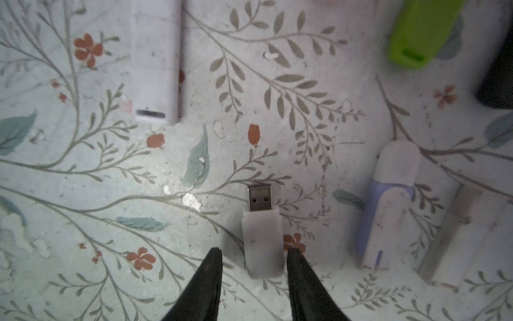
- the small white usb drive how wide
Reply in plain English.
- Somewhere near 0.021 meters.
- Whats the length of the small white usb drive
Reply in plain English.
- It's about 0.050 meters long.
